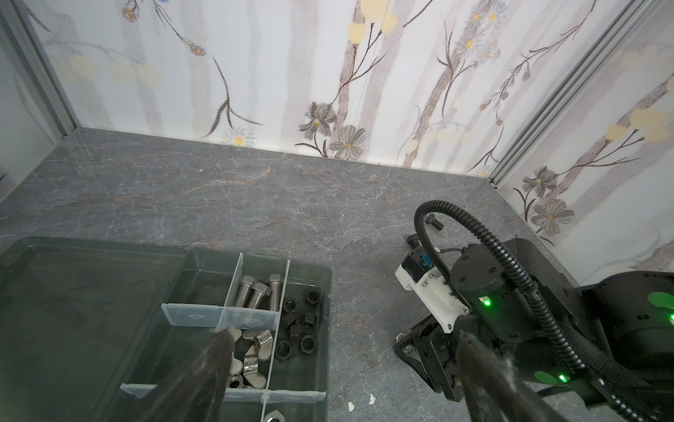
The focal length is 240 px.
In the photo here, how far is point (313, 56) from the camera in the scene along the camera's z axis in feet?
1.671

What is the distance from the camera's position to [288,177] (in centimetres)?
54.0

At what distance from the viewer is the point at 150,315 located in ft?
0.965

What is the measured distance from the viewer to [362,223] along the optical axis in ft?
1.677

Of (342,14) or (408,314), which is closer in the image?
(408,314)

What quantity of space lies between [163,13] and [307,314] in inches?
20.95

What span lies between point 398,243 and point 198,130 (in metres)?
0.520

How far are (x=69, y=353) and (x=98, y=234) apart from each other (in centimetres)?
15.5

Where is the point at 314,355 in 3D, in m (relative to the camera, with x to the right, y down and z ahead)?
(-0.040, 0.183, 0.314)

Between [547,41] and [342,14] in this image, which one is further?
[547,41]

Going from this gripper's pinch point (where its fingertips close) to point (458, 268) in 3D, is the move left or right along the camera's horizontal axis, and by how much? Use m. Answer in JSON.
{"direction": "right", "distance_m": 0.107}

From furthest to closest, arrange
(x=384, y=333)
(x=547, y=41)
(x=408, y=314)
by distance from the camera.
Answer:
(x=547, y=41) → (x=408, y=314) → (x=384, y=333)

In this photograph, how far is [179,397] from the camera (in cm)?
6.5

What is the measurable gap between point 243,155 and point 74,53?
1.013 feet

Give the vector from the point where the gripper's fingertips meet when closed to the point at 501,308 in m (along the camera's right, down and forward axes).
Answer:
(0.122, 0.021, 0.088)

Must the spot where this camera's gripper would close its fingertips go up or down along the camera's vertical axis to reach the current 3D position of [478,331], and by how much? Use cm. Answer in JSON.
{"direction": "down", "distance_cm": 5.4}

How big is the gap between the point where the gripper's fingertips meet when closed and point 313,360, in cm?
25.8

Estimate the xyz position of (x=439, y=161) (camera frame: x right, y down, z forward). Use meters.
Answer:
(0.319, -0.146, 0.793)

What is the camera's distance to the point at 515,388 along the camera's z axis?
66 mm

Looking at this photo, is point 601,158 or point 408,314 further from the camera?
point 601,158

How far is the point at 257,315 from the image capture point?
0.935 feet

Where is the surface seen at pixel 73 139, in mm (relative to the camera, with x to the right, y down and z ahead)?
(-509, -120, 440)

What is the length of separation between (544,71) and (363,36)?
21.50 inches

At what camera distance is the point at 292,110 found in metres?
0.573

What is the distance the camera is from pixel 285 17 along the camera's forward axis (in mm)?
454

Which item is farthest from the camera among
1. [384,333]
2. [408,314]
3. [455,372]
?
[408,314]

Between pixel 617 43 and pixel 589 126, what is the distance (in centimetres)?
19.0
